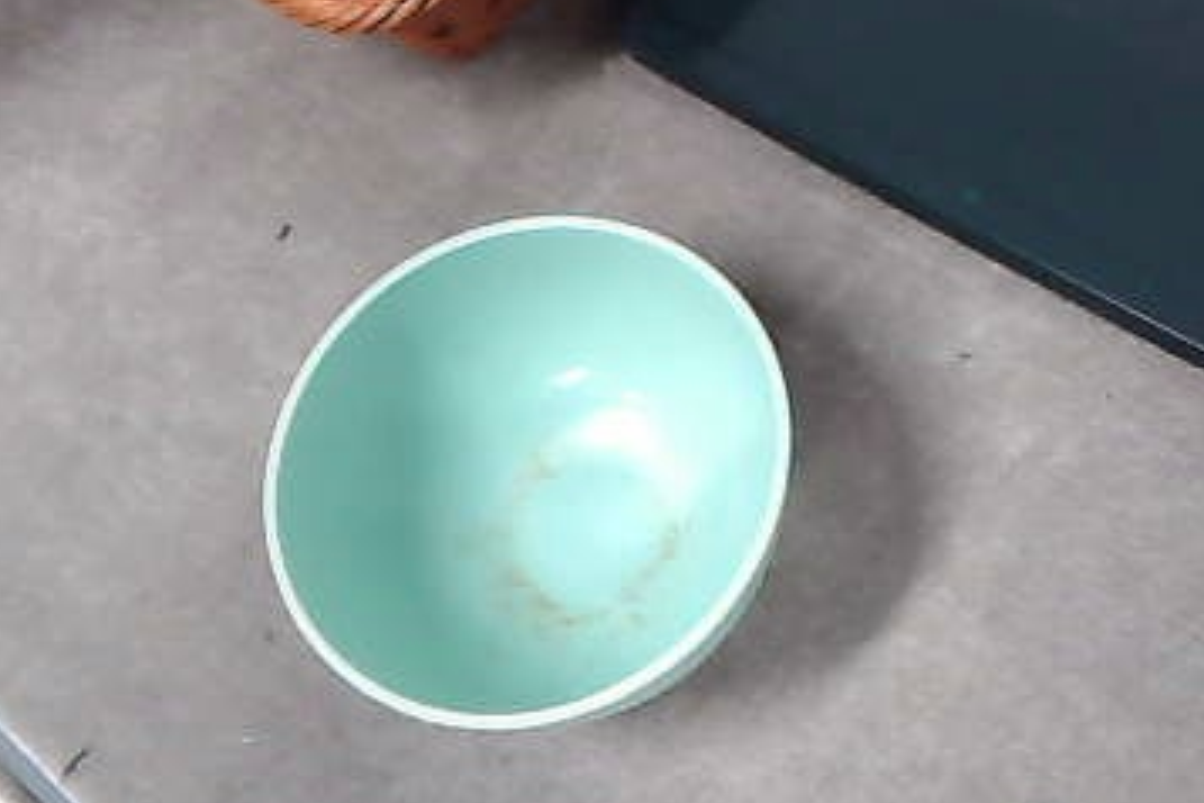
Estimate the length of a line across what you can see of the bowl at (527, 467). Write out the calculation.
Real size: about 12.0 cm
Opposite edges: (264, 474), (790, 474)
Apparent size = 790 - 264 = 526 px
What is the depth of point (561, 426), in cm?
38.8
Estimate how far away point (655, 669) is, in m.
0.315
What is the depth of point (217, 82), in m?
0.470
